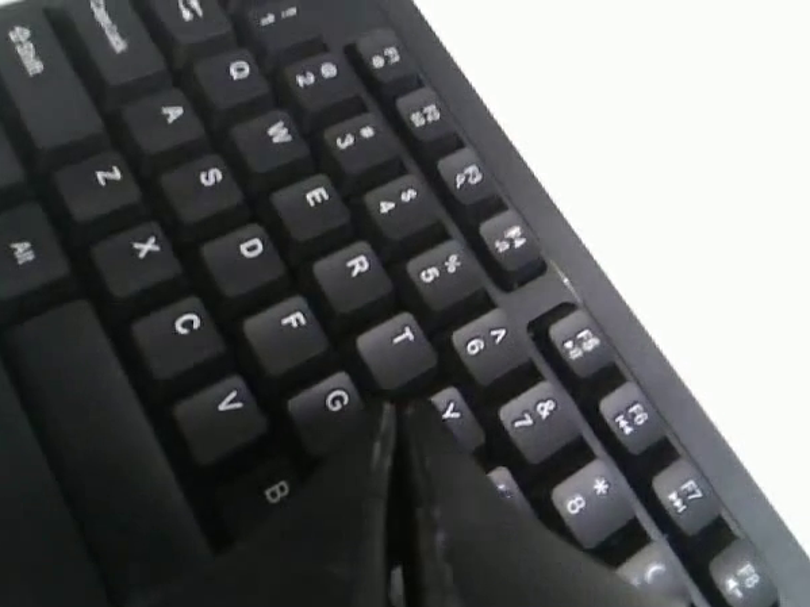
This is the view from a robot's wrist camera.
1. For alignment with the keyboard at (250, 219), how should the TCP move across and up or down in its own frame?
left 1.2 inches, then up 1.5 inches
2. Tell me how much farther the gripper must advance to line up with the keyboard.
1.7 inches
